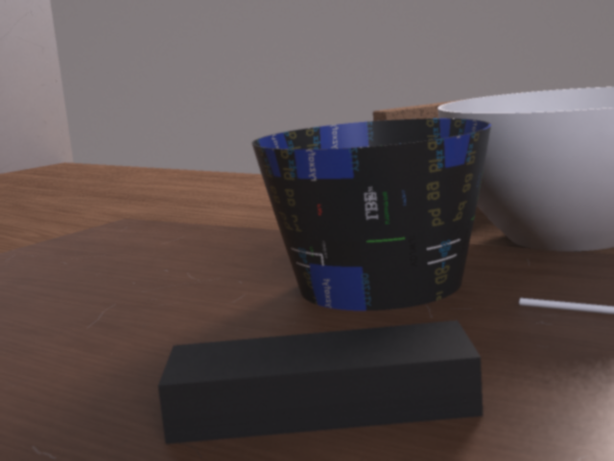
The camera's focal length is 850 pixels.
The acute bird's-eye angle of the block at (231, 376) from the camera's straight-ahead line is 90°.
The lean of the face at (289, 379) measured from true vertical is 1°.
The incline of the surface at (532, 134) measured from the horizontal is 84°.
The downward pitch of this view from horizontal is 12°.
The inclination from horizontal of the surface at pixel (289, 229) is 77°.
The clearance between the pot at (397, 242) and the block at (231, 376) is 7 cm.
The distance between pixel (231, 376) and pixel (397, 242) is 12 cm.
